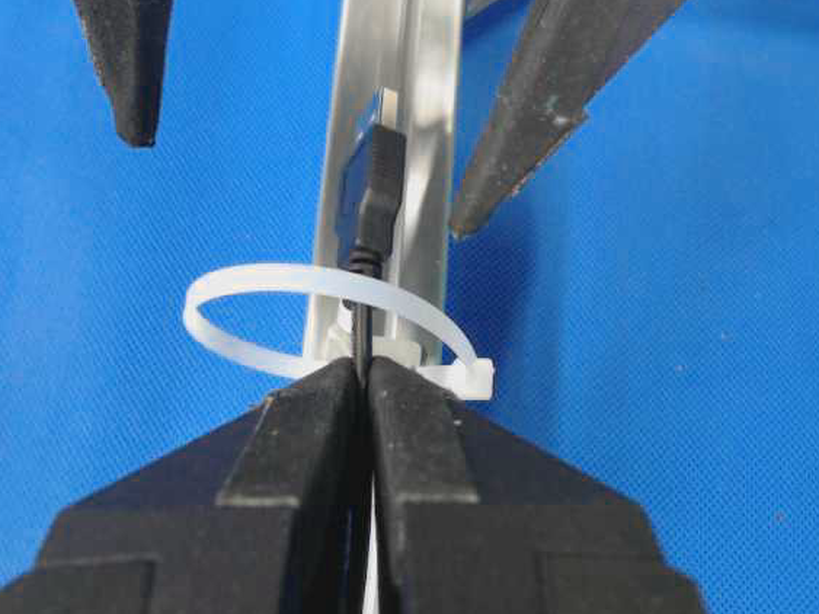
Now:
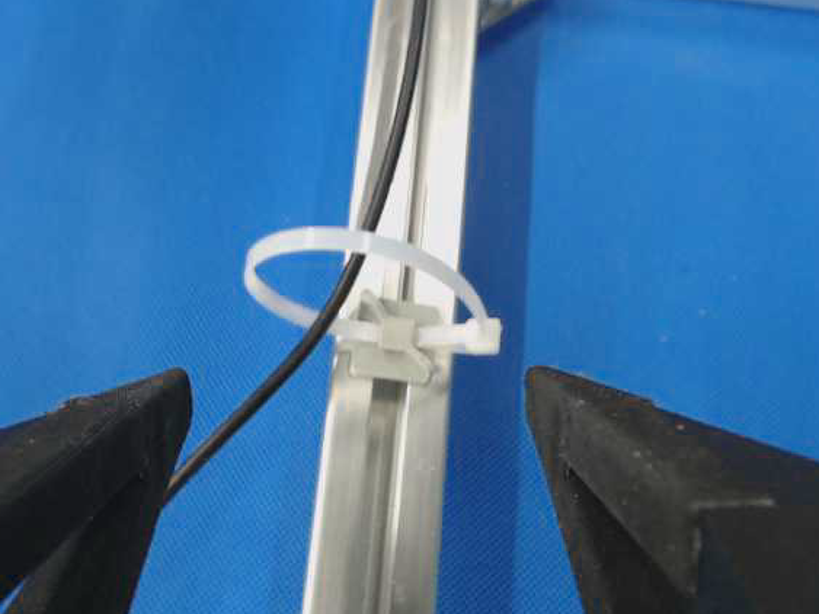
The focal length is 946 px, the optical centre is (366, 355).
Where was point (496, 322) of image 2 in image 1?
[487, 363]
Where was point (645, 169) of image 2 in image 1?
[653, 173]
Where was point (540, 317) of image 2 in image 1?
[537, 345]
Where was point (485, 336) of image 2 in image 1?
[474, 379]
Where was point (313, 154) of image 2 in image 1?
[277, 160]
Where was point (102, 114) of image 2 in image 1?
[35, 115]
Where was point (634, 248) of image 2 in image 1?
[643, 263]
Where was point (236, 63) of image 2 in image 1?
[189, 56]
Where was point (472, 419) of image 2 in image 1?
hidden
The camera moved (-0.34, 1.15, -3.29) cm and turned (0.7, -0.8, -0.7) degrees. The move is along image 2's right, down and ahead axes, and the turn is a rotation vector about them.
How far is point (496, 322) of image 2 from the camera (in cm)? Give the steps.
In image 1: (487, 363)
Lens distortion: small
Corrected for the turn = (487, 363) rotated by (-0.7, 0.8, 0.7) degrees = (500, 376)
Disparity in y = 376 − 322 = 54 px
Pixels from centre = 376 − 355 = 21 px
Depth = (focal length × move down − pixels from centre × move ahead) ÷ disparity = (946 × 1.15 − 21 × (-3.29)) ÷ 54 = (1087.9 − (-69.09)) ÷ 54 = 1156.99 ÷ 54 = 21.4 cm
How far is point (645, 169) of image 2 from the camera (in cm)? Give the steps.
In image 1: (653, 173)
Lens distortion: small
Corrected for the turn = (653, 173) rotated by (-0.7, 0.8, 0.7) degrees = (669, 188)
Disparity in x = 669 − 645 = 24 px
Pixels from centre = 669 − 366 = 303 px
Depth = (focal length × move right − pixels from centre × move ahead) ÷ disparity = (946 × (-0.34) − 303 × (-3.29)) ÷ 24 = (-321.64 − (-996.87)) ÷ 24 = 675.23 ÷ 24 = 28.1 cm
